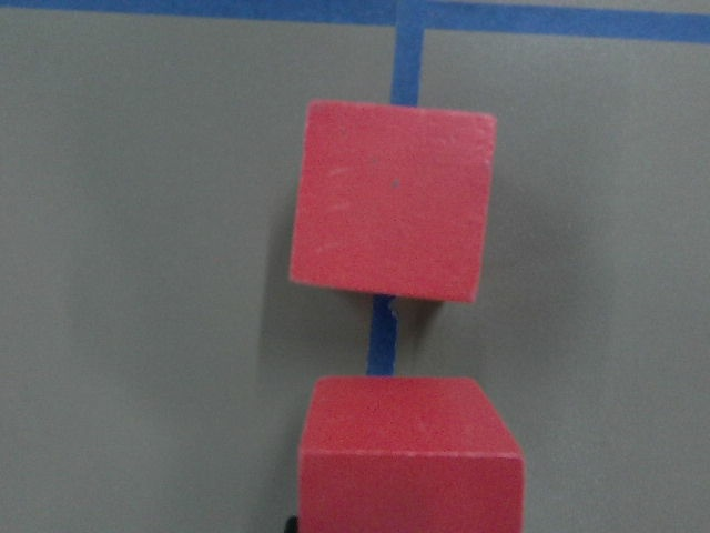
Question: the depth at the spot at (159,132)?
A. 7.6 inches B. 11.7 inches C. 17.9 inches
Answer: A

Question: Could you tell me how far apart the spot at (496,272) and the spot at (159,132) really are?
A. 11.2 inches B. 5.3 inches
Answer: B

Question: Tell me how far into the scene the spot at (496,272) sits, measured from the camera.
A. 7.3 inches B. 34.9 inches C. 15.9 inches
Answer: A

